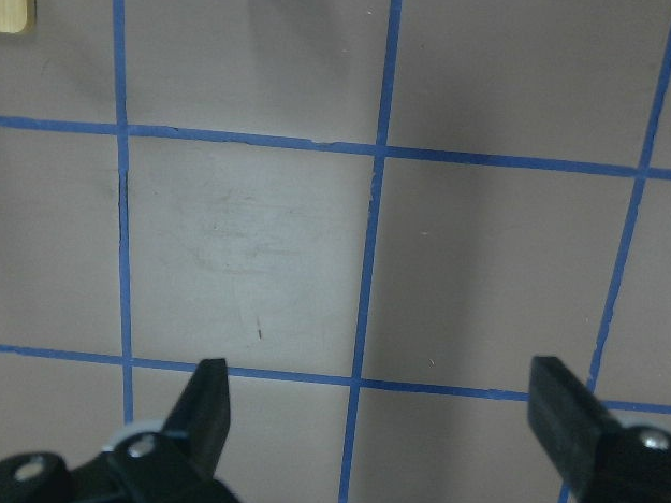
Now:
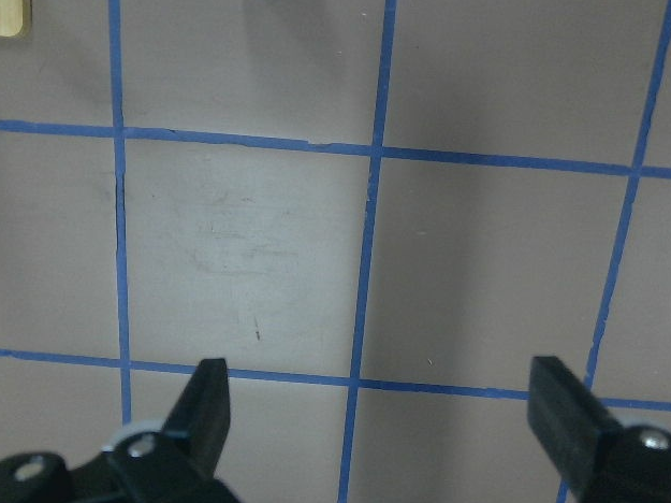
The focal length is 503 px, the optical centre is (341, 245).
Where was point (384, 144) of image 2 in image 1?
[388, 143]
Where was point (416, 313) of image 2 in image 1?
[418, 313]
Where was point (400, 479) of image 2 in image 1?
[401, 480]
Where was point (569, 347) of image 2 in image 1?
[572, 349]
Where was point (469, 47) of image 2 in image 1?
[475, 47]
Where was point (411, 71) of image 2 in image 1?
[416, 70]
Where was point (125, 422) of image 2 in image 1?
[126, 422]
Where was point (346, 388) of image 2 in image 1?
[347, 388]
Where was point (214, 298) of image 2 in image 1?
[216, 296]
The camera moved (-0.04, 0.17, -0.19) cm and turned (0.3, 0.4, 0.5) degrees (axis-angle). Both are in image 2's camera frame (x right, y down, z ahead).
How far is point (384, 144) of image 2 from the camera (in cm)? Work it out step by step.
Match in image 1: (388, 143)
Lens distortion: small
Without the rotation = (388, 143) rotated by (-0.3, -0.4, -0.5) degrees = (384, 145)
Disparity in y = 145 - 144 = 1 px, too small to triangulate
Depth by eye: about 46.1 cm
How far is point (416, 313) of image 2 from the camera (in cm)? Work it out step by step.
Match in image 1: (418, 313)
Lens distortion: small
Without the rotation = (418, 313) rotated by (-0.3, -0.4, -0.5) degrees = (415, 315)
Disparity in y = 315 - 313 = 2 px, too small to triangulate
Depth by eye: about 50.2 cm
